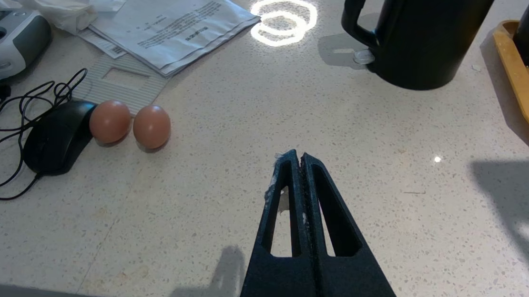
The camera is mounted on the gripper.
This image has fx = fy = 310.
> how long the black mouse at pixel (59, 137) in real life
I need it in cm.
10.9 cm
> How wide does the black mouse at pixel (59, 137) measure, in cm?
6.5 cm
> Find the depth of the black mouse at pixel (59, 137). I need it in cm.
37.8 cm
